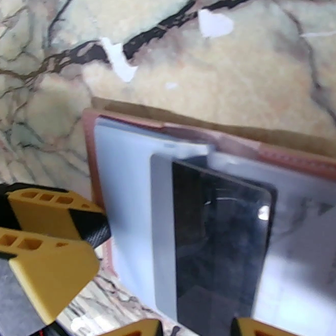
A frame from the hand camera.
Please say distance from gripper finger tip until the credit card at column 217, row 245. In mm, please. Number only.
34
